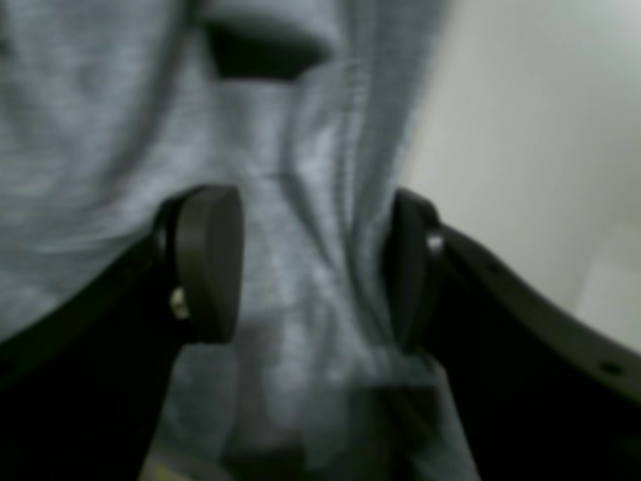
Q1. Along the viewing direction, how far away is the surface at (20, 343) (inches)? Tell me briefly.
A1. The depth of the surface at (20, 343) is 2.3 in.

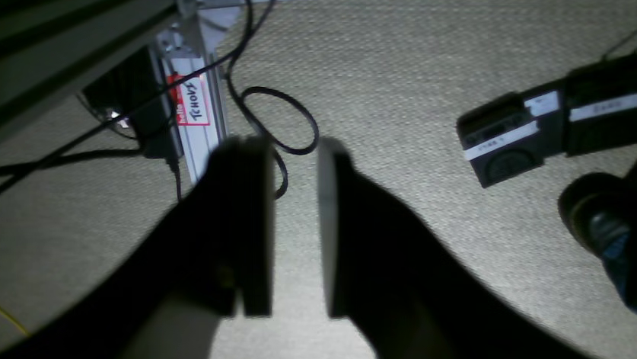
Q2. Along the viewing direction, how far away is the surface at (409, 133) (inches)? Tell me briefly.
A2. The depth of the surface at (409, 133) is 27.3 in.

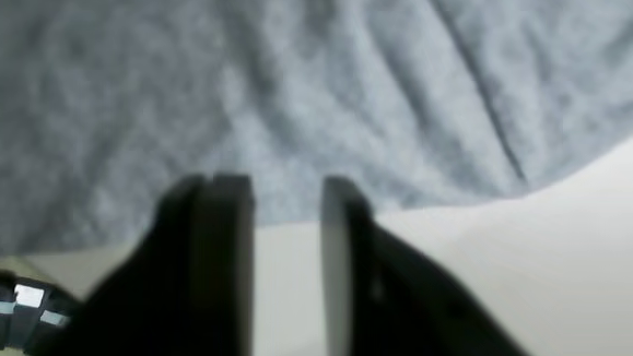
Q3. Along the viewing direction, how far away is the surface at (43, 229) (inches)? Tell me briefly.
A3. The depth of the surface at (43, 229) is 7.2 in.

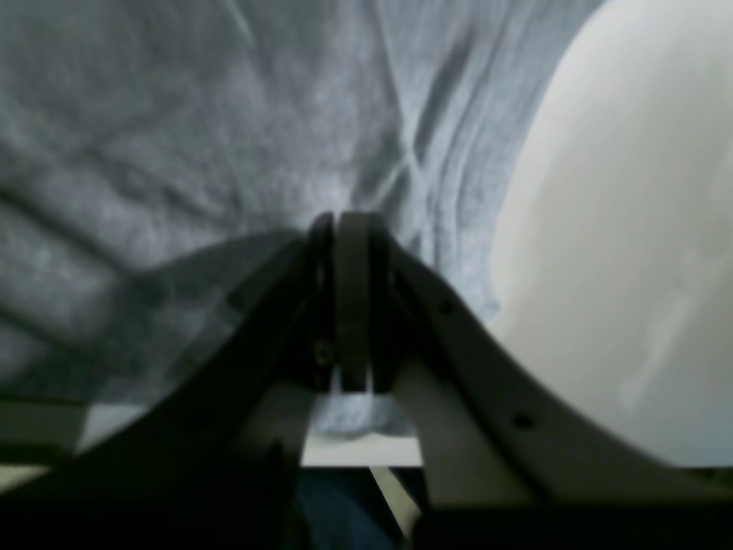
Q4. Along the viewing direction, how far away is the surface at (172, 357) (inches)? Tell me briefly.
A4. The depth of the surface at (172, 357) is 4.6 in.

